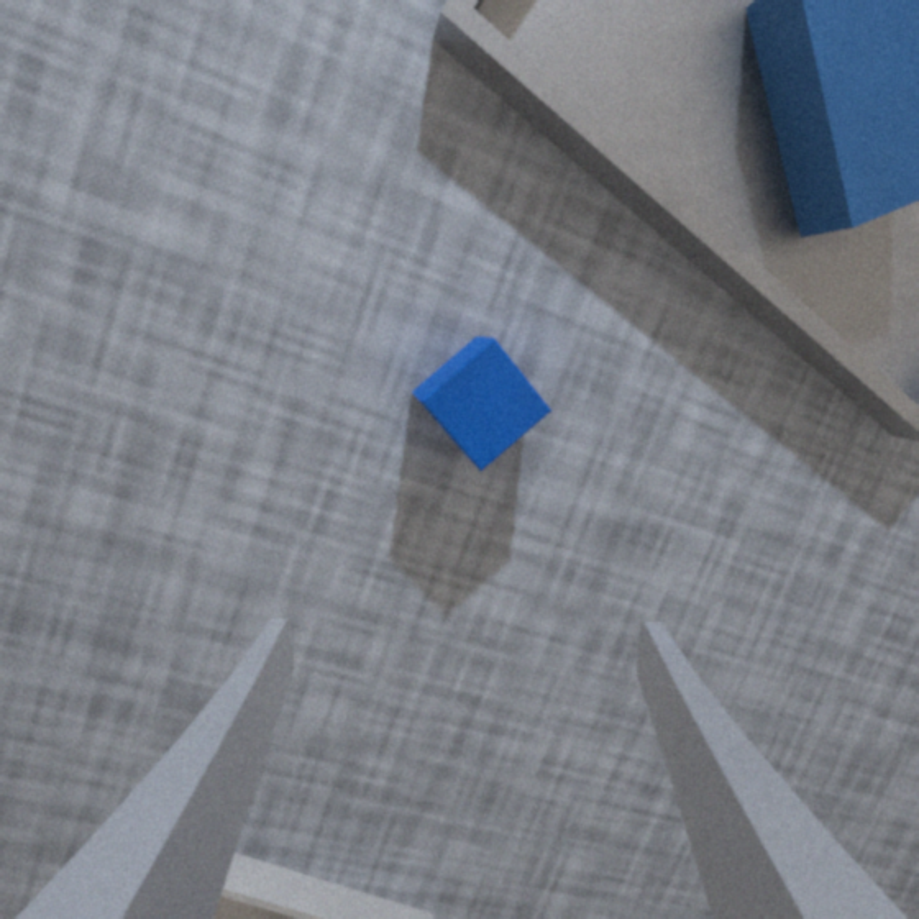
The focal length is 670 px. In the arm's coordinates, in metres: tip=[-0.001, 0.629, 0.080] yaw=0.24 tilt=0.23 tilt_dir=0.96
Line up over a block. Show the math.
Block: at (481, 401)
Where the gripper would land: (401, 474)
Offset right in the image ≈ 0.024 m
Offset up in the image ≈ 0.031 m
Image right, in the arm's axes = (cos(yaw), sin(yaw)) = (cos(0.24), sin(0.24)) = (0.971, 0.238)
Image up, in the arm's axes = (-sin(yaw), cos(yaw)) = (-0.238, 0.971)
Move = offset right · image right + offset up · image up = 0.024 · (0.971, 0.238) + 0.031 · (-0.238, 0.971) = (0.016, 0.036) m
New position = tip + move = (-0.001, 0.629) + (0.016, 0.036) = (0.015, 0.665) m
Length of the move = √(0.016² + 0.036²) = 0.039 m
Lined up before the move (within 0.02 m)? 0.039 ≥ 0.02, so no
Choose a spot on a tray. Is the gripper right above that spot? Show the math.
Tray: at (714, 156)
Where the gripper would land: (401, 474)
Offset right in the image ≈ 0.115 m
Offset up in the image ≈ 0.115 m
Image right, in the arm's axes = (cos(yaw), sin(yaw)) = (cos(0.24), sin(0.24)) = (0.971, 0.238)
Image up, in the arm's axes = (-sin(yaw), cos(yaw)) = (-0.238, 0.971)
Move = offset right · image right + offset up · image up = 0.115 · (0.971, 0.238) + 0.115 · (-0.238, 0.971) = (0.084, 0.139) m
New position = tip + move = (-0.001, 0.629) + (0.084, 0.139) = (0.083, 0.768) m
Length of the move = √(0.084² + 0.139²) = 0.162 m
Lined up (within 0.02 m)? 0.162 ≥ 0.02, so no
